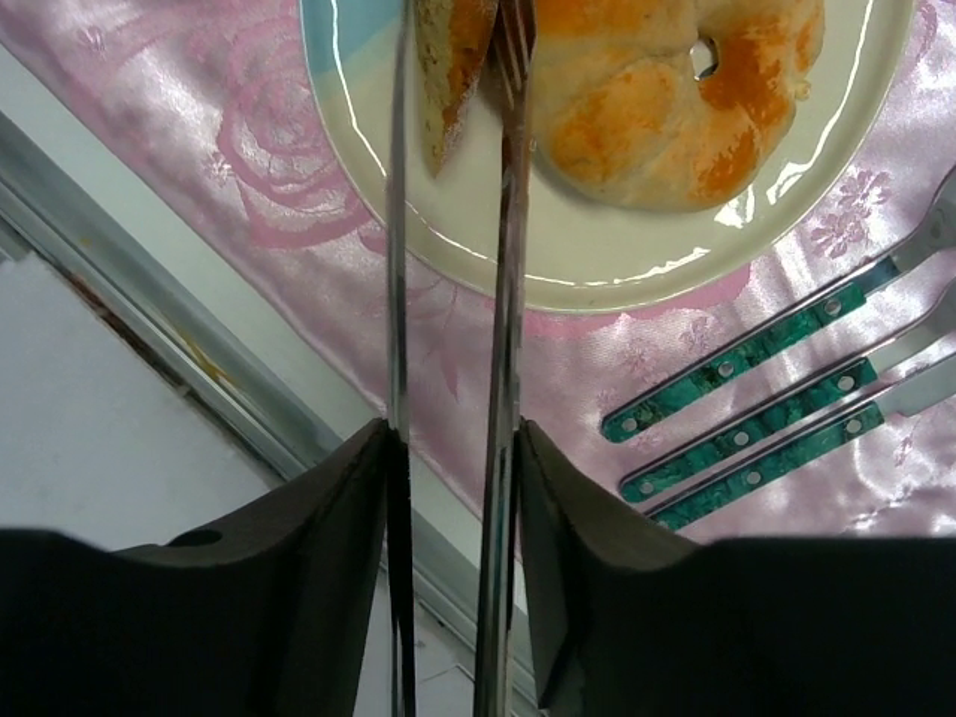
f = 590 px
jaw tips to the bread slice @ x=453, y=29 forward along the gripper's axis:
101 mm
